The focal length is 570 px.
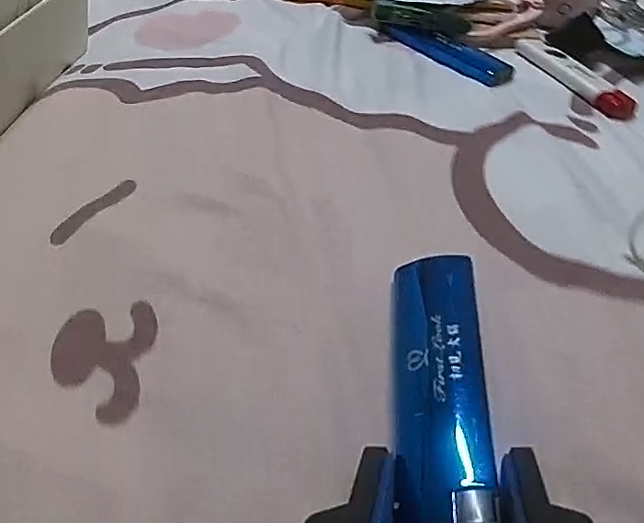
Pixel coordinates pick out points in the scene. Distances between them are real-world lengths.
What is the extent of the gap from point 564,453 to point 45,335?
136 millimetres

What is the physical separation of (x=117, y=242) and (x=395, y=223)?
0.284ft

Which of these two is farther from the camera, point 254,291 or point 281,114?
point 281,114

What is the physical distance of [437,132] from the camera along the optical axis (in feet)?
0.703

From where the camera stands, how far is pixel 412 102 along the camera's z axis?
23.2cm

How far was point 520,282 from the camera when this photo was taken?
154mm

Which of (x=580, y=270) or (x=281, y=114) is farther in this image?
(x=281, y=114)

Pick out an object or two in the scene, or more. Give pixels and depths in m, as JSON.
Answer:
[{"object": "blue lighter", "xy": [445, 373], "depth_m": 0.123}]

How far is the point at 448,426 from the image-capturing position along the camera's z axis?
0.112 metres

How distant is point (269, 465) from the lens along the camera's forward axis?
11.5cm

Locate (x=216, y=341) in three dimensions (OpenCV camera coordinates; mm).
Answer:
(-27, 19, 140)

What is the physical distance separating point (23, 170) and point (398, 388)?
16.9cm

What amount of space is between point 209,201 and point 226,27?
0.165m

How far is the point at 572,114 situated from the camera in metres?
0.236

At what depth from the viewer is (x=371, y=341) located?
14.0 centimetres

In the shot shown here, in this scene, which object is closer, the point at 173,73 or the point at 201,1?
the point at 173,73

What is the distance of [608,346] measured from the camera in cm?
13.7

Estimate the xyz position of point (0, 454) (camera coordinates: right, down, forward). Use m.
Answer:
(-0.080, 0.042, 0.115)
